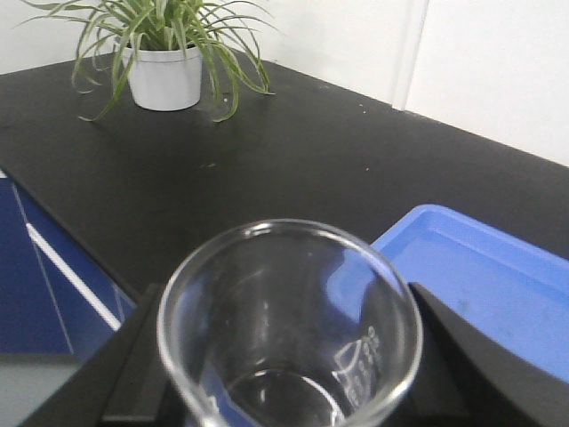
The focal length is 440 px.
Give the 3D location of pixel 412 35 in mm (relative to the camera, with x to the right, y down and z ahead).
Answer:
(273, -349, 942)

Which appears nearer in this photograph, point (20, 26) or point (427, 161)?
point (427, 161)

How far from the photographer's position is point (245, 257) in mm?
116

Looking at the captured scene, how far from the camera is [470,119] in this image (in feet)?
3.082

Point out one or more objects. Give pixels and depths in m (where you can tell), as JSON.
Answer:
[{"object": "matte black worktop", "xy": [266, 151], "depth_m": 0.833}, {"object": "beaker", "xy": [290, 329]}]

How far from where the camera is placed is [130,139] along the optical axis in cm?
84.1

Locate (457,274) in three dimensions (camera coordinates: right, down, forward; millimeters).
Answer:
(226, 98, 579)

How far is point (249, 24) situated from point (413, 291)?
126.5 centimetres

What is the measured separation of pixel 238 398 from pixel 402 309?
50 mm

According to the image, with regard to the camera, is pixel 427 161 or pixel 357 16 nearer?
pixel 427 161

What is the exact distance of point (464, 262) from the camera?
23.59 inches

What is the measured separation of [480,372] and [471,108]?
3.086 feet

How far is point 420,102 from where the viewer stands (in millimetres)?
1001

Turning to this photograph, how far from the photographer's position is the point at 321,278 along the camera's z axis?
11.9 cm

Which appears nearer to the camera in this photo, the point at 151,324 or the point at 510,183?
the point at 151,324

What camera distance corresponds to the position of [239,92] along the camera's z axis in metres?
1.069

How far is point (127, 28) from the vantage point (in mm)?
795

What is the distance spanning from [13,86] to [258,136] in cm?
59.0
